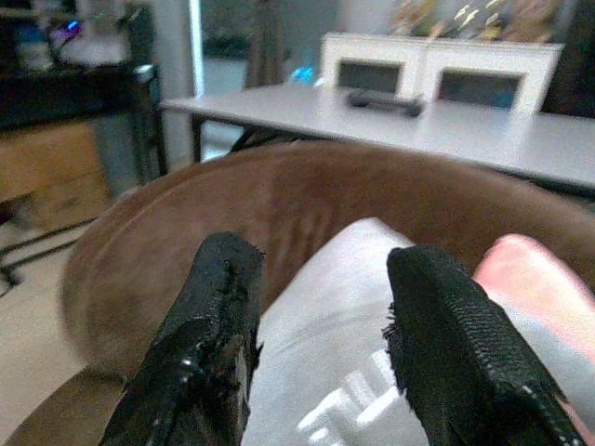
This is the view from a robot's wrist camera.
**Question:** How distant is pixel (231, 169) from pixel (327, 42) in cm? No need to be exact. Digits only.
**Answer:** 88

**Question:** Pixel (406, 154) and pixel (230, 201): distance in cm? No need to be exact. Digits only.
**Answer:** 29

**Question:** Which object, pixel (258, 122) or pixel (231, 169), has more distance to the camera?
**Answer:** pixel (258, 122)

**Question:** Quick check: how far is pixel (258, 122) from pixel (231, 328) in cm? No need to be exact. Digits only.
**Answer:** 79

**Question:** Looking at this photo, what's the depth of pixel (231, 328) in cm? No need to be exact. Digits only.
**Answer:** 6

